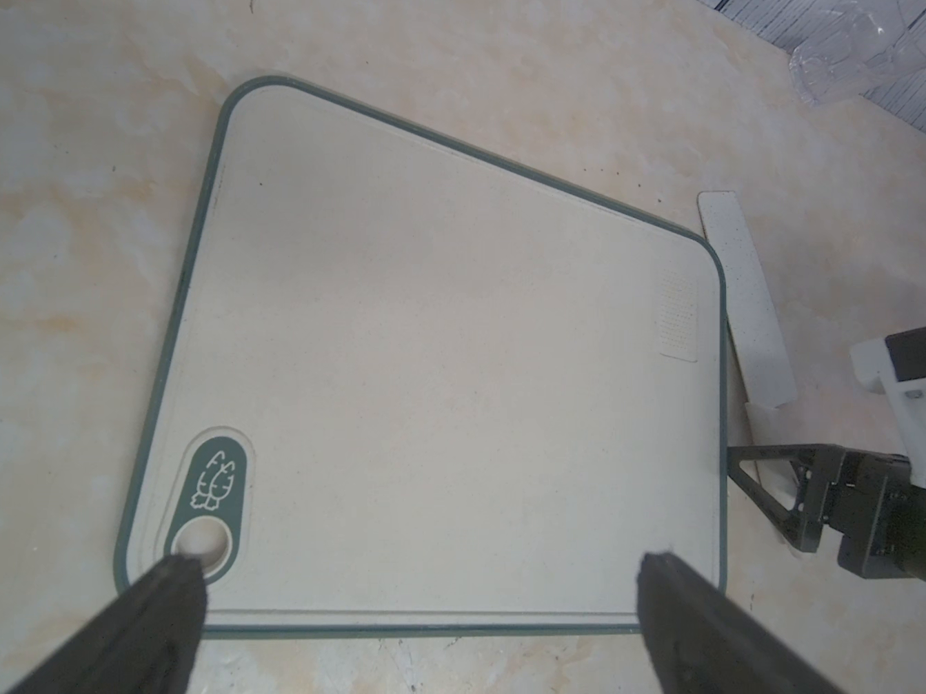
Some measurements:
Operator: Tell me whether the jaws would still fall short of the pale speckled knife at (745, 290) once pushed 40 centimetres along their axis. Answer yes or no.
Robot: No
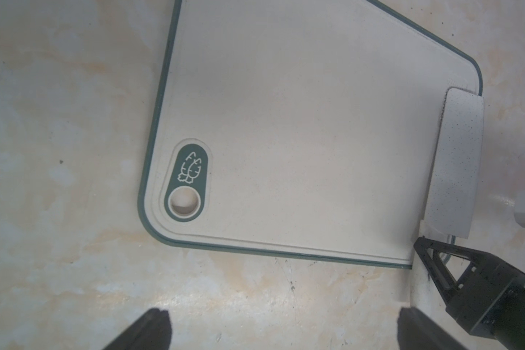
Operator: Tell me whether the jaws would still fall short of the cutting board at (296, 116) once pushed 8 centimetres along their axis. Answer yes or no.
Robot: Yes
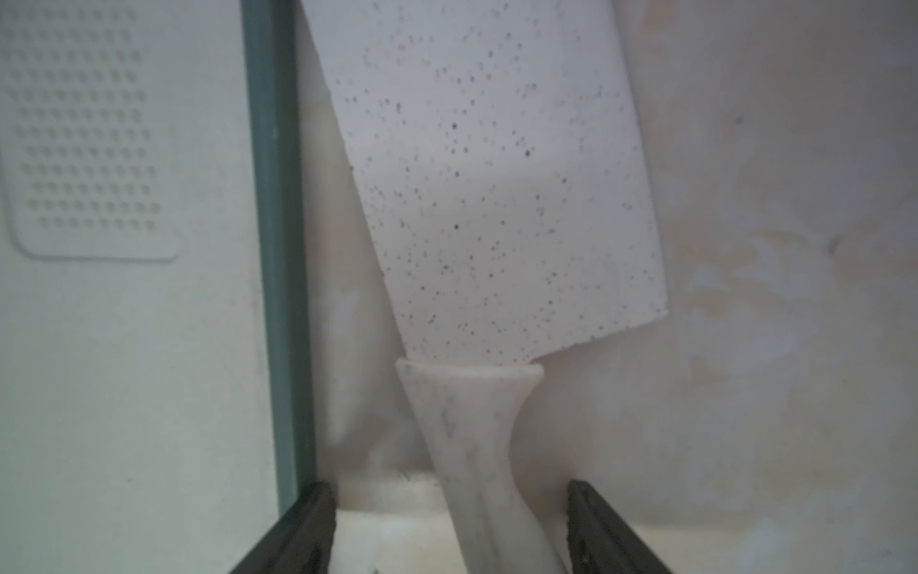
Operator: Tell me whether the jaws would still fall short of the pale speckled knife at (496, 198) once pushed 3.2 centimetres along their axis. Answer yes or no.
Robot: No
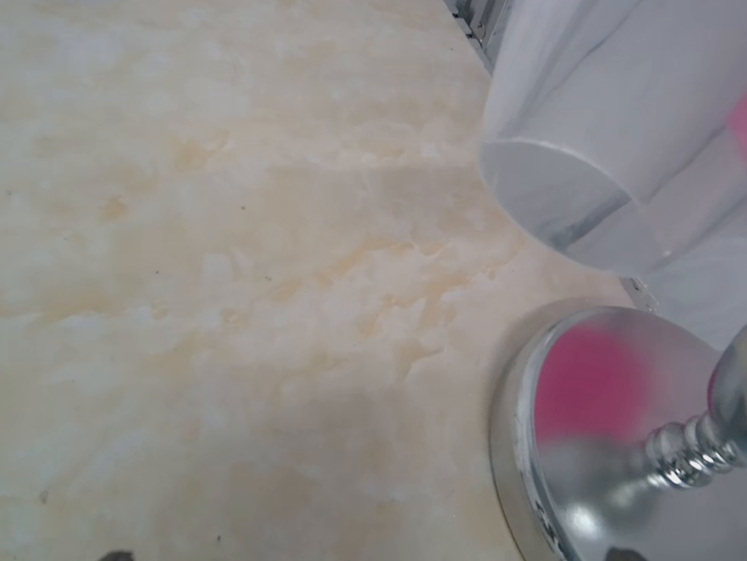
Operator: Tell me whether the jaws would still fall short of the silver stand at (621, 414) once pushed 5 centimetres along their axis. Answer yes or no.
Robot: Yes
